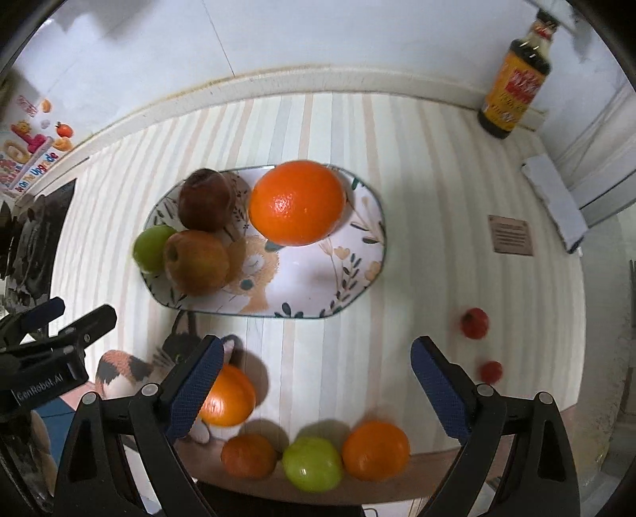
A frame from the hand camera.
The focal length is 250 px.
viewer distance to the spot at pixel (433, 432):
19.9 centimetres
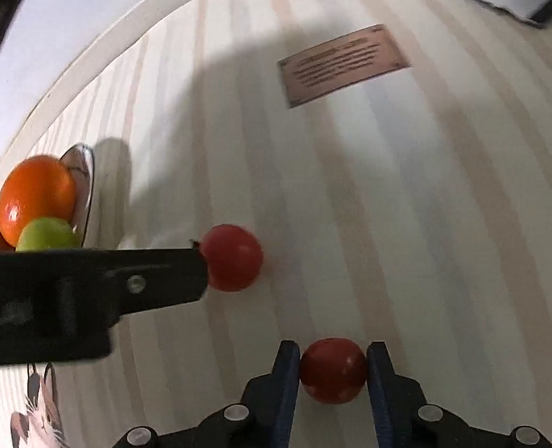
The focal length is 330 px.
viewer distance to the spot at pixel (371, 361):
10.1 centimetres
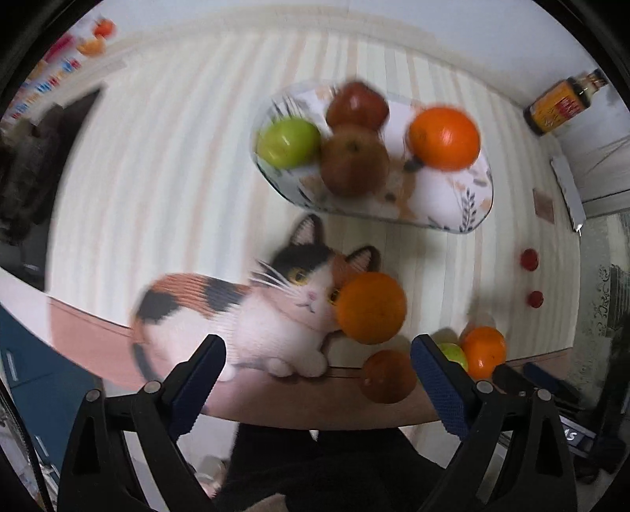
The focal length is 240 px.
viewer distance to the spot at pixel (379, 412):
23.3 centimetres
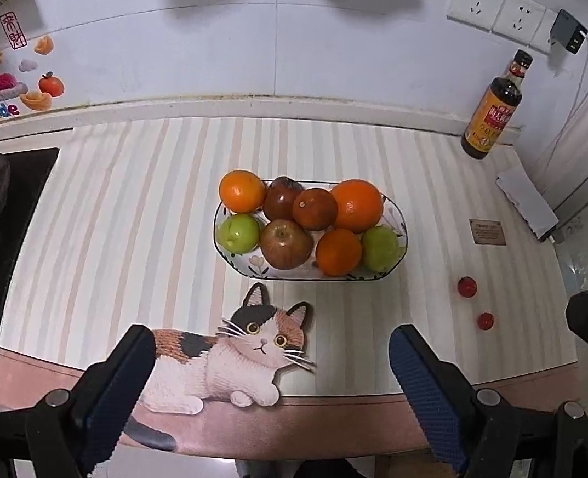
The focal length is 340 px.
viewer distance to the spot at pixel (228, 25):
44.0 centimetres
